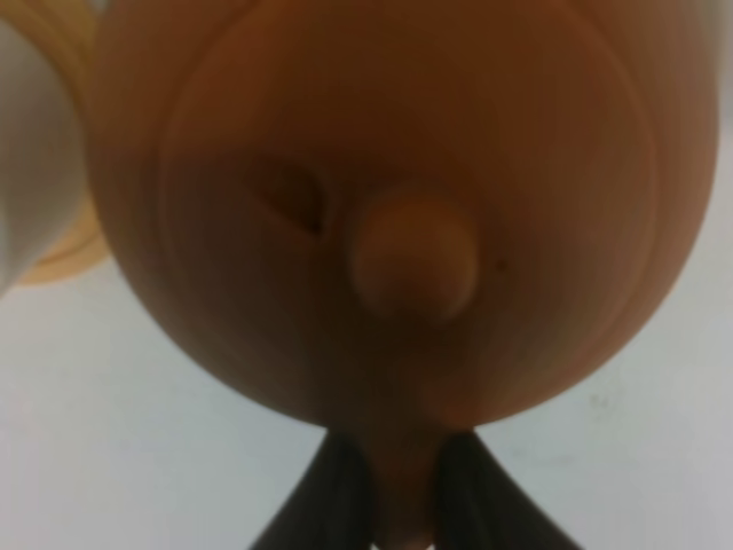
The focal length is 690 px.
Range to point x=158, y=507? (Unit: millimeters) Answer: 220 mm.
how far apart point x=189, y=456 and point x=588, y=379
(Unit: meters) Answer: 0.12 m.
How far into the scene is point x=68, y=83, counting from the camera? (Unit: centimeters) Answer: 14 cm.
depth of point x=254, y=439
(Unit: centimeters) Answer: 20 cm.
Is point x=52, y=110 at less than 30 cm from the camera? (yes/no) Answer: Yes.
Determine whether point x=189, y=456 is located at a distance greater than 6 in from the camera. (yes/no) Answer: Yes.
